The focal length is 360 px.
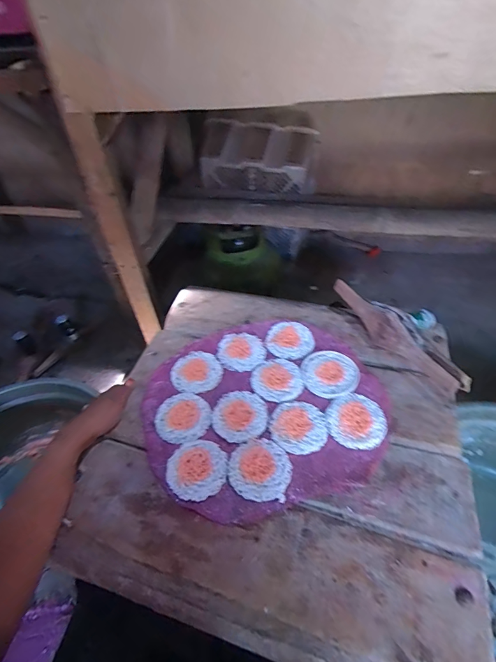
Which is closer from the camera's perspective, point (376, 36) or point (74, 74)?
point (376, 36)

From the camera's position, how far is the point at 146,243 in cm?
89.8

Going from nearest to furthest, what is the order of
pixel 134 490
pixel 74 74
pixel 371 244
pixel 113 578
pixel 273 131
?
pixel 113 578, pixel 134 490, pixel 74 74, pixel 273 131, pixel 371 244

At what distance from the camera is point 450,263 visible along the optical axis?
1399 mm

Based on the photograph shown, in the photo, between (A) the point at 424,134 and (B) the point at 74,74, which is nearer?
(B) the point at 74,74

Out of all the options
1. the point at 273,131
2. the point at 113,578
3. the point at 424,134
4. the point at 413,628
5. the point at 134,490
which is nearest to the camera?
the point at 413,628

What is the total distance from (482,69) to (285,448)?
1.848 ft

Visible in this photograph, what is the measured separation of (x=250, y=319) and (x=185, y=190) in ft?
2.390

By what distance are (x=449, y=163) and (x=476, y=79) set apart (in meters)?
0.862

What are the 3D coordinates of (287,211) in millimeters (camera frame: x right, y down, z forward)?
(101, -307, 932)

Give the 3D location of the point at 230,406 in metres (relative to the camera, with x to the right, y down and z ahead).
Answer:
(-0.026, 0.113, 0.545)

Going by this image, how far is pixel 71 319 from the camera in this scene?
3.621 feet

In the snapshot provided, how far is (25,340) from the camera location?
1112 millimetres

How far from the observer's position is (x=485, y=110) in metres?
1.125

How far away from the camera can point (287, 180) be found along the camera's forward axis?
106.3 cm

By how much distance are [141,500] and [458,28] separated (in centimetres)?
70.5

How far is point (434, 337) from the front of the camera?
2.086ft

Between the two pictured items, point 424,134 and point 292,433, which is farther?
point 424,134

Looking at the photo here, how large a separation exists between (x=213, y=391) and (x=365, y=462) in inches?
9.53

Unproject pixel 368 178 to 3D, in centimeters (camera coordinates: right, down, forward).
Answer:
(42.6, -53.8, 128.6)

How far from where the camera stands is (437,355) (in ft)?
1.754

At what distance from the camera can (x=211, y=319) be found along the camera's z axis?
702 millimetres

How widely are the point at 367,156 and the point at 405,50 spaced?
0.819 metres
